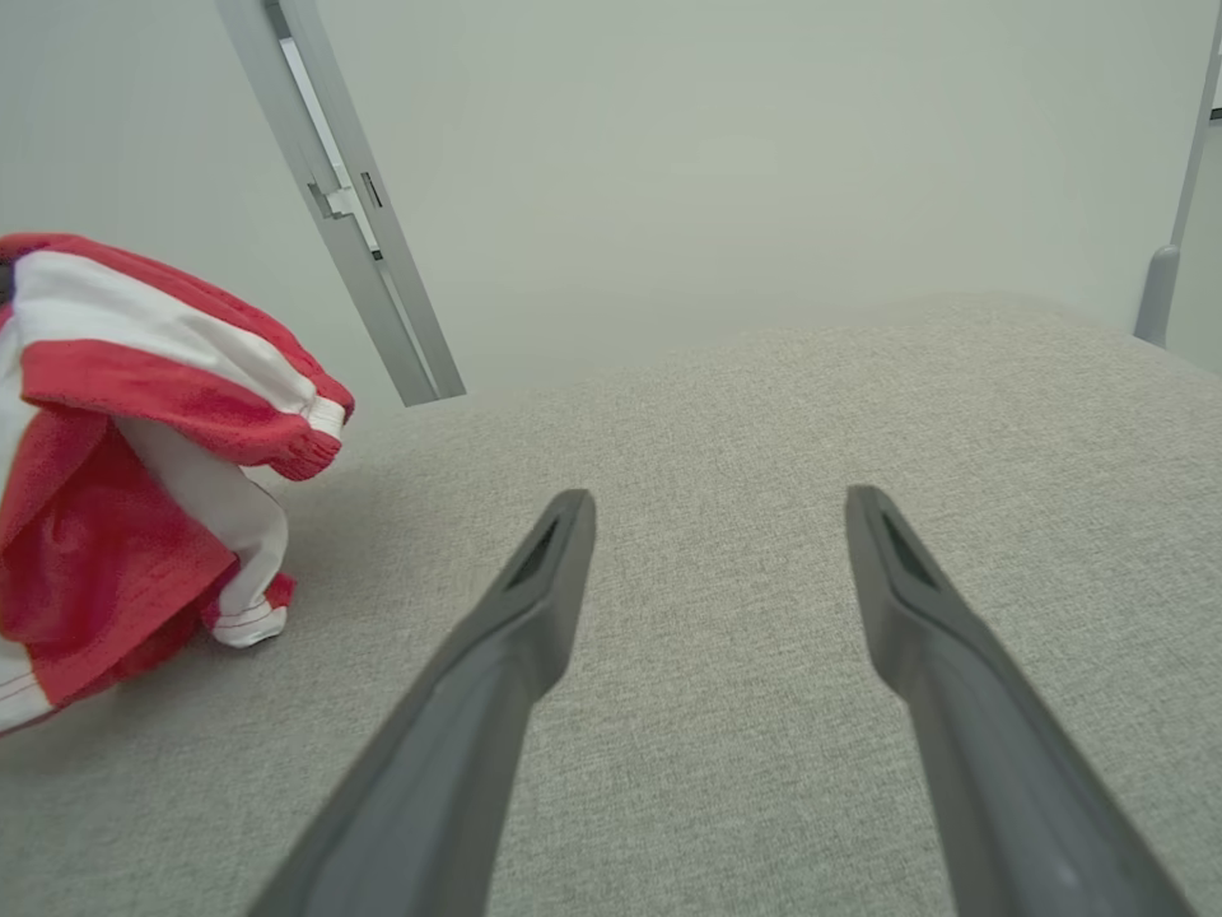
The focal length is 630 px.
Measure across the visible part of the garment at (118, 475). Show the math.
True size ≈ 16.5 cm
Edge pixels: (31, 233), (181, 646)
Size in pixels = sqrt((181 - 31)^2 + (646 - 233)^2) = 439 px
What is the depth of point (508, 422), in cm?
39.8
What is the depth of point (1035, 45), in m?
0.672
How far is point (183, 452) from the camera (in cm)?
22.4
